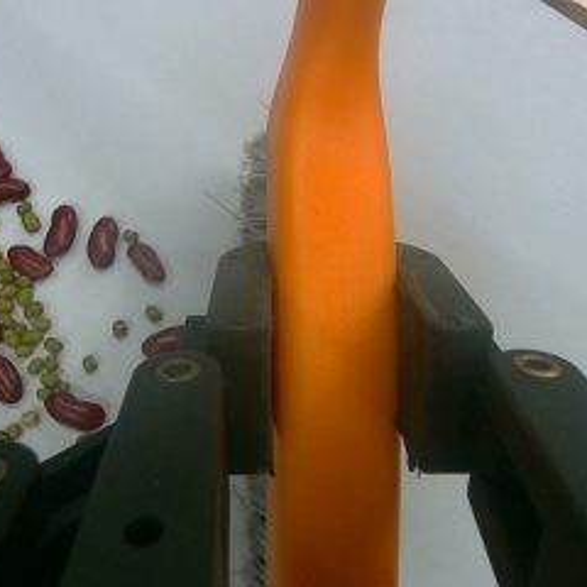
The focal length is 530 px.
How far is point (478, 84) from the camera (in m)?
0.22
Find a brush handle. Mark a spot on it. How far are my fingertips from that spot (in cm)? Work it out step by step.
Where the fingertips would meet: pixel (327, 324), depth ≈ 11.2 cm
Brush handle: pixel (331, 221), depth ≈ 7.9 cm
Forward = object depth - fingertip depth = 7.9 - 11.2 = -3.3 cm
Right of the fingertips ≈ -0.2 cm
Down from the fingertips ≈ -1.7 cm
Total distance = √(forward² + right² + down²) = √((-3.3)² + (-0.2)² + (-1.7)²) = 3.7 cm
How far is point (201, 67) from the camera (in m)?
0.20
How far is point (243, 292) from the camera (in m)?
0.08
